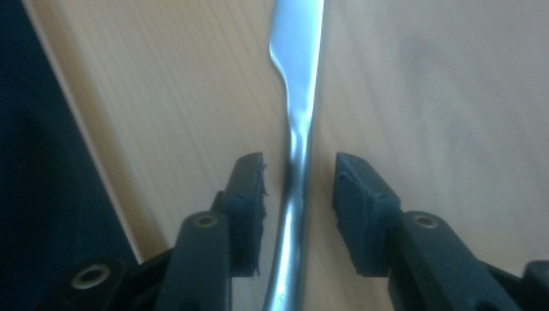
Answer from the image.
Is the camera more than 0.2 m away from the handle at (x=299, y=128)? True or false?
False
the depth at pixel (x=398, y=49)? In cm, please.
12 cm.
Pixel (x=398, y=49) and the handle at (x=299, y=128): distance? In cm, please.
That's roughly 5 cm.
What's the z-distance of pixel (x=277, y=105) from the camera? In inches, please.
Pixel (x=277, y=105) sits about 5 in away.
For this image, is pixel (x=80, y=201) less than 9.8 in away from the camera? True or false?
True
